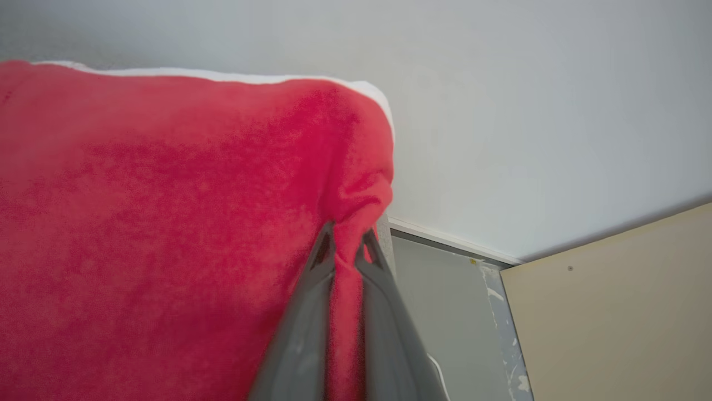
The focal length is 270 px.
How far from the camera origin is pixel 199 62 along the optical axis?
0.331 m

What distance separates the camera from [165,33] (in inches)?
11.74

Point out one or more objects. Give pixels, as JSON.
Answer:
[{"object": "folded red cloth garment", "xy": [166, 223]}]

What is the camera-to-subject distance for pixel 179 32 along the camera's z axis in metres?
0.298

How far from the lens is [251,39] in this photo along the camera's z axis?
0.306 m
